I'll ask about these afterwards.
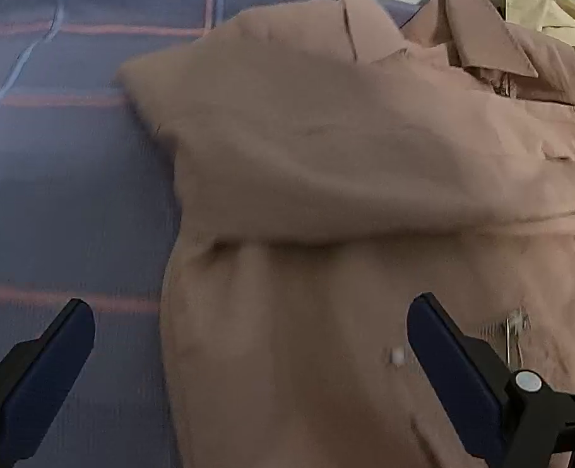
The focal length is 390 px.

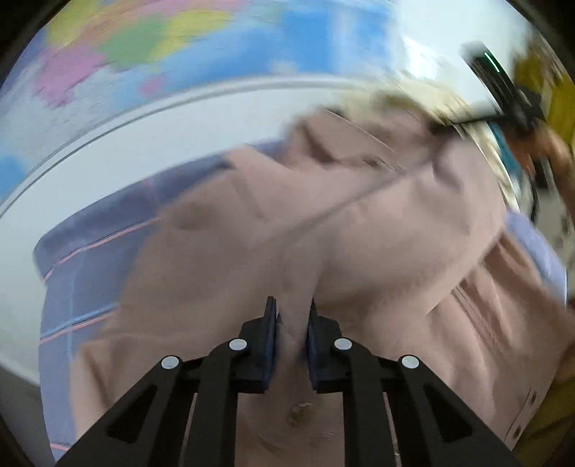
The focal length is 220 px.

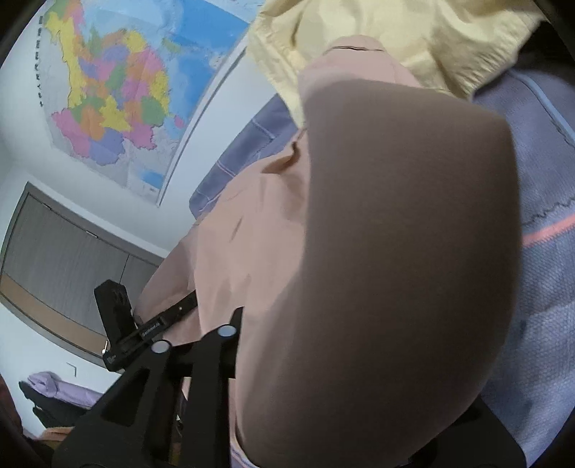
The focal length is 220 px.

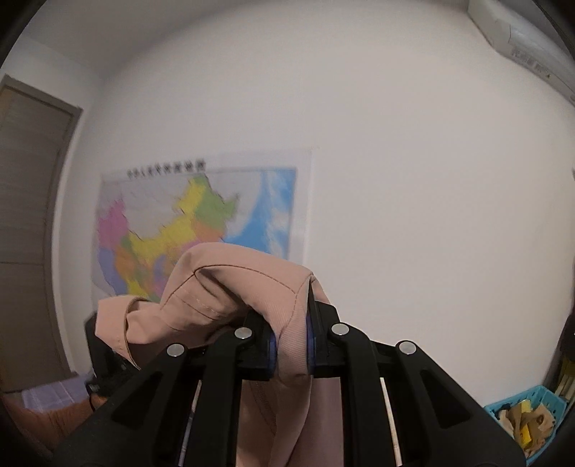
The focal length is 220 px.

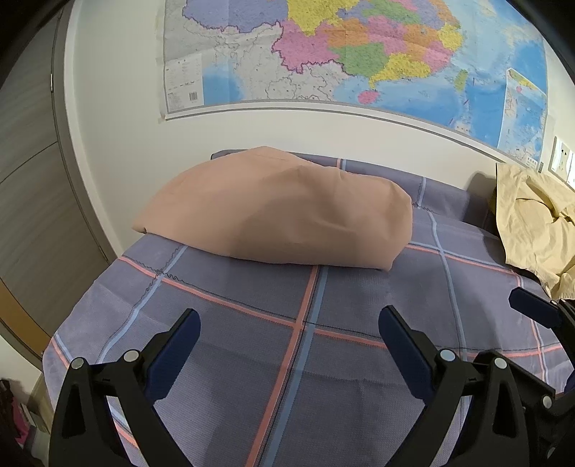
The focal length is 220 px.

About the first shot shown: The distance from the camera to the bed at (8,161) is 17.4 centimetres.
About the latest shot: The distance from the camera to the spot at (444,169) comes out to 33.0 centimetres.
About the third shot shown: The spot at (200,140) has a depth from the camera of 45.5 centimetres.
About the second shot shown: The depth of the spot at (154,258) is 19.4 centimetres.
